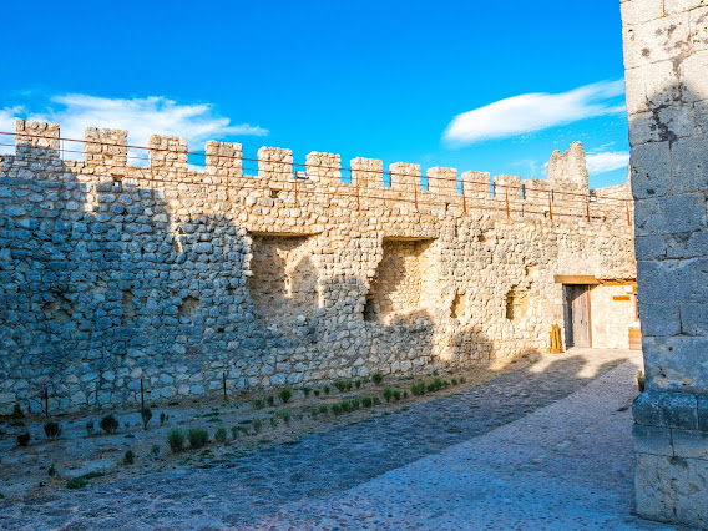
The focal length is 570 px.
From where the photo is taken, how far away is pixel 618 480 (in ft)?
18.5

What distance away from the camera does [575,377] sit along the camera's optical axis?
12.6m

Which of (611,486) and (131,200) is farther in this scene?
(131,200)

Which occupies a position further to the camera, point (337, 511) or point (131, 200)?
point (131, 200)

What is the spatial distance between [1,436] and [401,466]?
6.20 metres

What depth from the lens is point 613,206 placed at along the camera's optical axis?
19.2 m

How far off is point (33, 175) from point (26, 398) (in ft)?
13.1

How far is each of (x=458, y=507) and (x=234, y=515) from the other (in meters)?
1.98

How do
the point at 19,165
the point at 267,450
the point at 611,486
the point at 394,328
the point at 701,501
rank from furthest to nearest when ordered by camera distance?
the point at 394,328, the point at 19,165, the point at 267,450, the point at 611,486, the point at 701,501

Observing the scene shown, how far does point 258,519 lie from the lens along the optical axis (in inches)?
194

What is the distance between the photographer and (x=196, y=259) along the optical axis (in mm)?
11351

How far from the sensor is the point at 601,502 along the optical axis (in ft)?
16.5

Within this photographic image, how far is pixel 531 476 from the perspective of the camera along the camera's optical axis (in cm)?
592

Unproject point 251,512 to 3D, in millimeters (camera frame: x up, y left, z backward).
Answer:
(-2217, 921, -5087)

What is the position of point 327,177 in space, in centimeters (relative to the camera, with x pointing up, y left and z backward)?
(205, 63, -1328)

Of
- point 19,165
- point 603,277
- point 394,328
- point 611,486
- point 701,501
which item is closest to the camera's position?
point 701,501

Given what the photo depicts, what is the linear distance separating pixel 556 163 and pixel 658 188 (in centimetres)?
1853

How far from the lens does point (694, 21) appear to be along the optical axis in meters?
4.71

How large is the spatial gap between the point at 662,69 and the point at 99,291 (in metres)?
9.46

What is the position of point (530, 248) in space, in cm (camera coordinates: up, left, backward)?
(49, -511, -1652)

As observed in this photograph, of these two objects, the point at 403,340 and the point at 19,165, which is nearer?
the point at 19,165

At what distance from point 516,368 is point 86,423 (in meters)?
9.89

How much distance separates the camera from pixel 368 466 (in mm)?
6490
